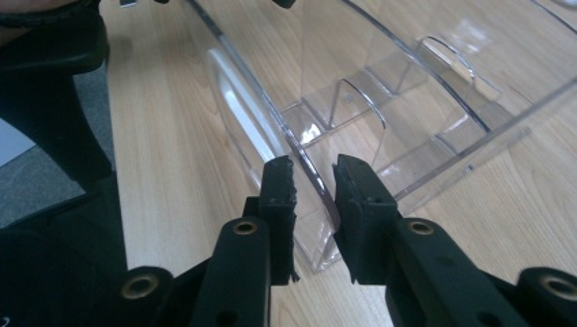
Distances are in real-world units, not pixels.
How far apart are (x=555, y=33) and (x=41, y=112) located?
589 mm

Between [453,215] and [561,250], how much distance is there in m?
0.075

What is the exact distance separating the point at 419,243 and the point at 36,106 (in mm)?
417

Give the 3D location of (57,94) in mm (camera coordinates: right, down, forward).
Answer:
(-259, -77, 330)

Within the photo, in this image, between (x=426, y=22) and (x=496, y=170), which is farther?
(x=426, y=22)

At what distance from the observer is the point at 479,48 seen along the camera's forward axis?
32.3cm

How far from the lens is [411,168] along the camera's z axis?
0.843ft

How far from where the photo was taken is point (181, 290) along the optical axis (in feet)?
0.200

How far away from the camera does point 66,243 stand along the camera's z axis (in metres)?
0.310

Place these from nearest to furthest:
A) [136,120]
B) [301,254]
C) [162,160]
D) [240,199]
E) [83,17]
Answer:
[301,254]
[240,199]
[162,160]
[136,120]
[83,17]

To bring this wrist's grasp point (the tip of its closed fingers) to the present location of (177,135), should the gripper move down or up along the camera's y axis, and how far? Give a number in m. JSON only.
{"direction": "up", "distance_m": 0.033}

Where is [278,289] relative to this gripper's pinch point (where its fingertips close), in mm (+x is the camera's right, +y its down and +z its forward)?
(-16, 83, 98)

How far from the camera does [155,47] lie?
1.119 ft

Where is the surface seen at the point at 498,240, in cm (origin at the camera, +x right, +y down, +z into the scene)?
(15.8, 5.8, 22.0)

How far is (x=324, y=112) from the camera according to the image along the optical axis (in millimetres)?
286

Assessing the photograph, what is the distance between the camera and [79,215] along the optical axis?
1.087 ft

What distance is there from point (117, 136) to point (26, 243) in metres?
0.149

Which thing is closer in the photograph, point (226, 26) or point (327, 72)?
point (327, 72)

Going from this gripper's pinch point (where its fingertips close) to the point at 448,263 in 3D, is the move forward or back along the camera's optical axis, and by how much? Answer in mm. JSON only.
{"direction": "back", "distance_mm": 51}

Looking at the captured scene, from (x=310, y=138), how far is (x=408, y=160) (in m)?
0.089

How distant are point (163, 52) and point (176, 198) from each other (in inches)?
7.30

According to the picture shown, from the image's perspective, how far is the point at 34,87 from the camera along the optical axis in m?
0.305

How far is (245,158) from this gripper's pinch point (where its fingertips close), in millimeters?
159

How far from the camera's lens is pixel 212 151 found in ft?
0.881

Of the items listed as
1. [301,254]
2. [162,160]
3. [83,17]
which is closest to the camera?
[301,254]

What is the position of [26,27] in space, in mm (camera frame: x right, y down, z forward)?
(-238, -123, 268)

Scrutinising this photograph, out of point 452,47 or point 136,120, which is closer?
point 136,120
